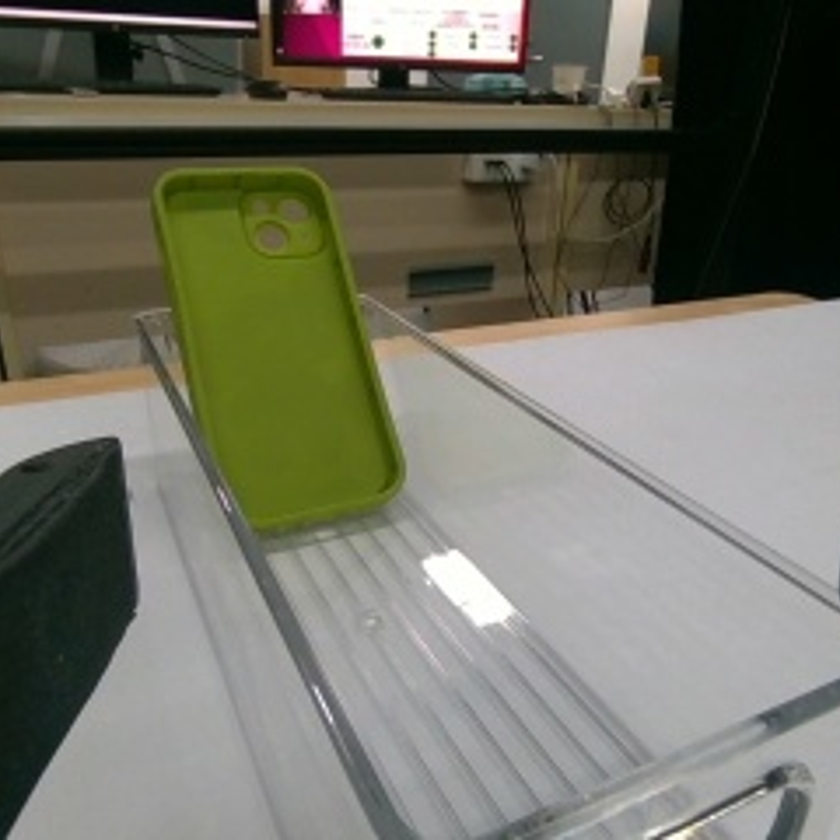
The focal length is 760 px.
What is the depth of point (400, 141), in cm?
116.5
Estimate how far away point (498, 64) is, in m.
1.84
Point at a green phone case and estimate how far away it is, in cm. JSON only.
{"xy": [278, 344], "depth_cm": 30.9}
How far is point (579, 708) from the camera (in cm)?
21.3
